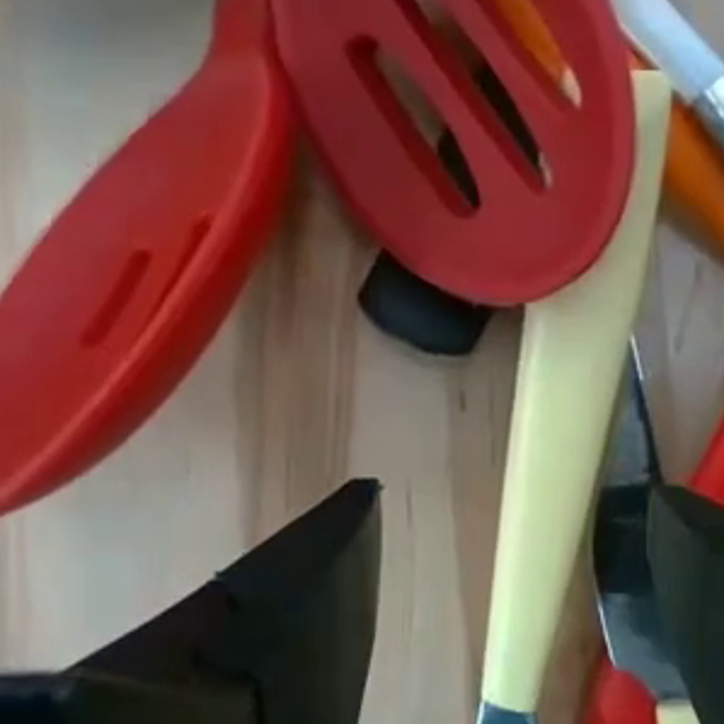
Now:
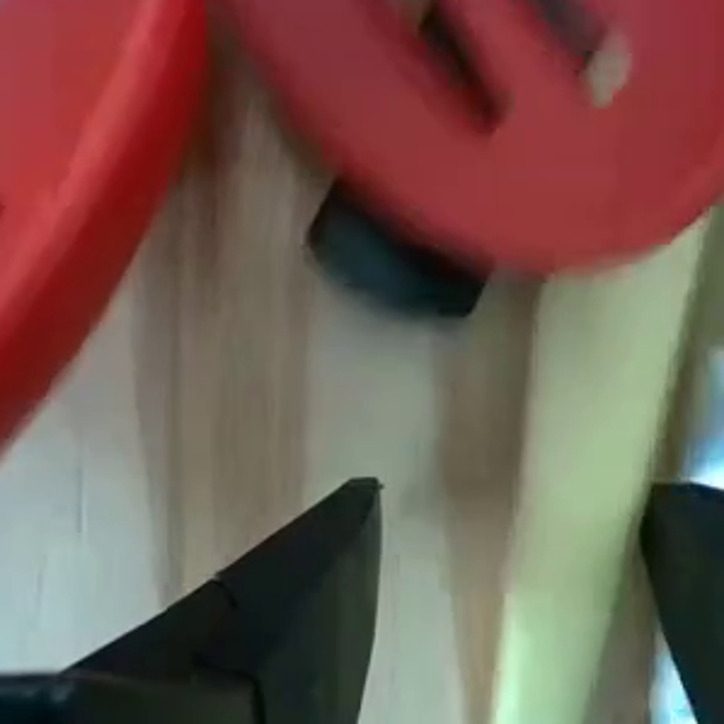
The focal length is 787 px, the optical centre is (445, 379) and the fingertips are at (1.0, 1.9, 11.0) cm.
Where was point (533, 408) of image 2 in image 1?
[514, 415]
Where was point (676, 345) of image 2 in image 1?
[620, 361]
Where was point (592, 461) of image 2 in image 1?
[555, 454]
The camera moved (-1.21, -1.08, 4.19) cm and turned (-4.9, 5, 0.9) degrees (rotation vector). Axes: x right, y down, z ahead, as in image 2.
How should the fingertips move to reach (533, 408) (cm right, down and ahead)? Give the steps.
Same point in image 1: (514, 415)
Lens distortion: small
With the camera's turn undone = (514, 415) rotated by (4.9, -5, -0.9) degrees = (445, 347)
Parallax in x = 445 - 533 = -88 px
Pixels from centre = 445 - 445 = 0 px
Depth = (focal length * move right - pixels from centre * move ahead) / parallax = (787 * (-1.21) - 0 * 4.19) / (-88) = (-952.27 - 0) / (-88) = -952.27 / (-88) = 10.8 cm
Right of the camera = (x - centre x) * depth / focal length = (533 - 445) * 10.8 / 787 = 1.2 cm
Down from the camera = (y - centre y) * depth / focal length = (408 - 379) * 10.8 / 787 = 0.4 cm
From the fingertips = (right, down, depth) - fingertips = (1.2, 0.4, 10.8) - (1.0, 1.9, 11.0) = (0.2, -1.5, -0.2) cm
Between the fingers? maybe
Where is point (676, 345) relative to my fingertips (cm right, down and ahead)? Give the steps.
Same point in image 1: (620, 361)
Lens distortion: small
With the camera's turn undone = (620, 361) rotated by (4.9, -5, -0.9) degrees = (549, 292)
Parallax in x = 549 - 676 = -127 px
Pixels from centre = 549 - 445 = 104 px
Depth = (focal length * move right - pixels from centre * move ahead) / parallax = (787 * (-1.21) - 104 * 4.19) / (-127) = (-952.27 - 435.76) / (-127) = -1388.03 / (-127) = 10.9 cm
Right of the camera = (x - centre x) * depth / focal length = (676 - 445) * 10.9 / 787 = 3.2 cm
Down from the camera = (y - centre y) * depth / focal length = (345 - 379) * 10.9 / 787 = -0.5 cm
From the fingertips = (right, down, depth) - fingertips = (3.2, -0.5, 10.9) - (1.0, 1.9, 11.0) = (2.2, -2.4, -0.1) cm
Between the fingers? no
